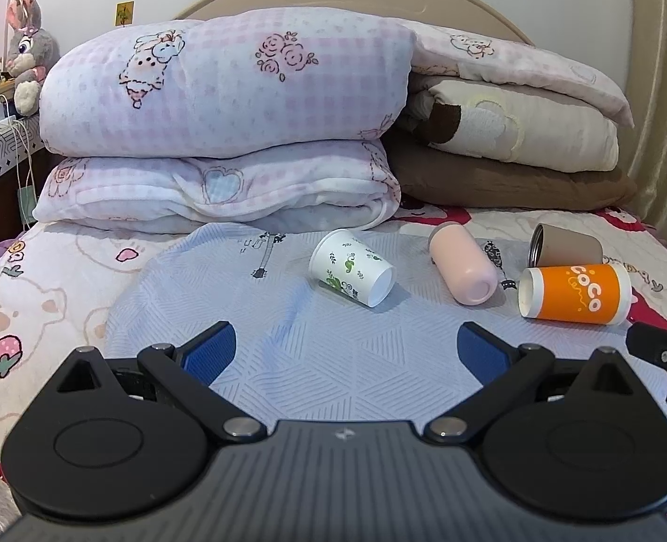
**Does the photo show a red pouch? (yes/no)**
no

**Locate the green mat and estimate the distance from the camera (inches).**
There isn't a green mat in this view.

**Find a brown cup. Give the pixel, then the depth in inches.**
(566, 245), 15.3 inches

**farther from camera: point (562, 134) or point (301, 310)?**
point (562, 134)

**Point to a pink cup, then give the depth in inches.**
(463, 264), 14.9 inches

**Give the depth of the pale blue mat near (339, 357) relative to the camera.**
12.9 inches

